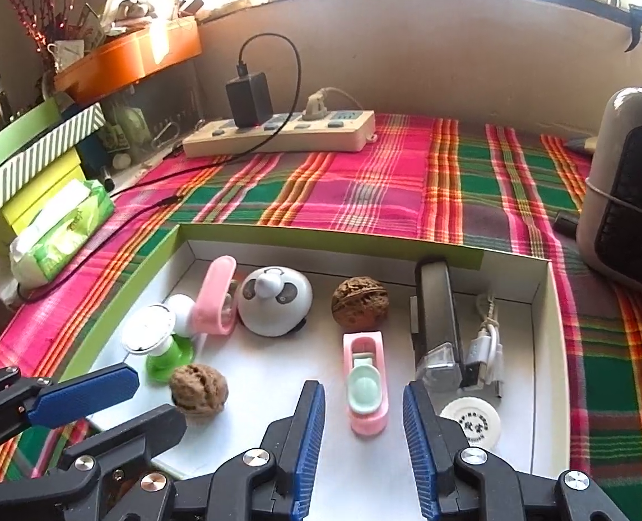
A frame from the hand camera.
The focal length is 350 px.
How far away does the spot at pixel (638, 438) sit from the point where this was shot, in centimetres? 9.9 cm
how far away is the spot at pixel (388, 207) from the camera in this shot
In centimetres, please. 26.8 cm
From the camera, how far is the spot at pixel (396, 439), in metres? 0.134 m
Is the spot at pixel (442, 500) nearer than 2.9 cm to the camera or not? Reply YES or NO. NO
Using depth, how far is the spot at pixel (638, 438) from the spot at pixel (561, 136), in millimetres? 425 mm
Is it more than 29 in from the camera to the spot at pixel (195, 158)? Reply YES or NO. NO
